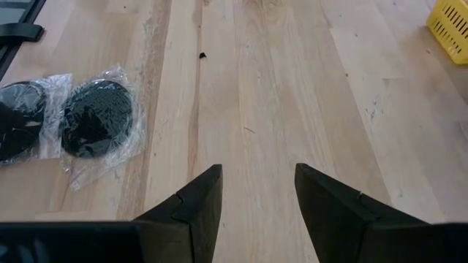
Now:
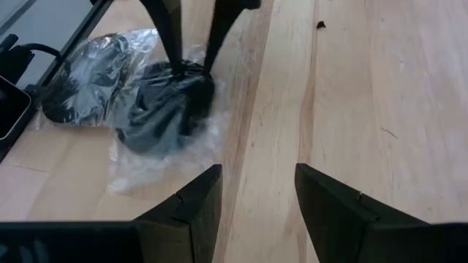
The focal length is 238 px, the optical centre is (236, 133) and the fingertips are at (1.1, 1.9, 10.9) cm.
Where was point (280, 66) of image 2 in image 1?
[173, 91]
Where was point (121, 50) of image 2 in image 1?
[38, 94]
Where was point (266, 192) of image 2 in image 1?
[166, 187]
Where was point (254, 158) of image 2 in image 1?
[156, 164]
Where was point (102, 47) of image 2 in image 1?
[18, 93]
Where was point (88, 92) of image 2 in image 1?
[16, 134]
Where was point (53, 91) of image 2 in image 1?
out of view
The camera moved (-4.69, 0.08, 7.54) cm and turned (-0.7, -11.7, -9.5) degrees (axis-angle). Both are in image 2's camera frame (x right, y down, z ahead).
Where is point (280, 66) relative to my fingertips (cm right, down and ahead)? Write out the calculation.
Match in image 1: (173, 91)
Lens distortion: small
Corrected for the turn = (173, 91) rotated by (0.7, 11.7, 9.5) degrees = (230, 84)
Parallax in x = 230 - 280 = -50 px
Pixels from centre = 230 - 236 = -6 px
Depth = (focal length * move right - pixels from centre * move ahead) / parallax = (238 * (-4.69) - (-6) * 7.54) / (-50) = (-1116.22 - (-45.24)) / (-50) = -1070.98 / (-50) = 21.4 cm
Right of the camera = (x - centre x) * depth / focal length = (280 - 236) * 21.4 / 238 = 4.0 cm
Down from the camera = (y - centre y) * depth / focal length = (66 - 133) * 21.4 / 238 = -6.0 cm
Offset = (right, down, depth) - fingertips = (4.0, -6.0, 21.4) - (1.1, 1.9, 10.9) = (2.9, -7.9, 10.5) cm
Between the fingers? no
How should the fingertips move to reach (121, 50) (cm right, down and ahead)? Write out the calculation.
Match in image 1: (38, 94)
Lens distortion: small
Corrected for the turn = (38, 94) rotated by (0.7, 11.7, 9.5) degrees = (116, 72)
Parallax in y = 72 - 50 = 22 px
Pixels from centre = 72 - 133 = -61 px
Depth = (focal length * move down - pixels from centre * move ahead) / parallax = (238 * 0.08 - (-61) * 7.54) / 22 = (19.04 - (-459.94)) / 22 = 478.98 / 22 = 21.8 cm
Right of the camera: about -10.7 cm
Down from the camera: about -7.7 cm
Offset = (right, down, depth) - fingertips = (-10.7, -7.7, 21.8) - (1.1, 1.9, 10.9) = (-11.8, -9.6, 10.9) cm
Between the fingers? no
